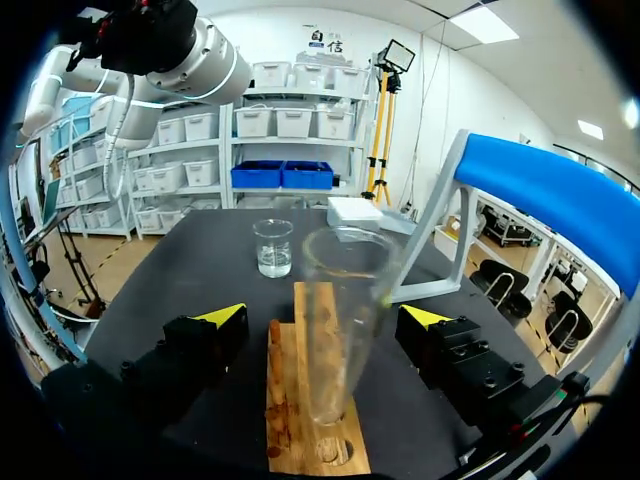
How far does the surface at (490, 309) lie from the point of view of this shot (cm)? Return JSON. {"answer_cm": 28}
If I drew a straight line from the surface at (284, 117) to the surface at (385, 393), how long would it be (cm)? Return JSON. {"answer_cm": 164}
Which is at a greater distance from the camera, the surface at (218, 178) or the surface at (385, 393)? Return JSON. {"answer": "surface at (218, 178)"}
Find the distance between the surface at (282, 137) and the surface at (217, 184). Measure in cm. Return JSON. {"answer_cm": 71}
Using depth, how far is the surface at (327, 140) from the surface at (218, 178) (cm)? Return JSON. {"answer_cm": 107}
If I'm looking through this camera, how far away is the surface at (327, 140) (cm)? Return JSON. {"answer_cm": 156}
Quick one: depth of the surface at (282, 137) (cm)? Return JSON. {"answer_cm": 150}
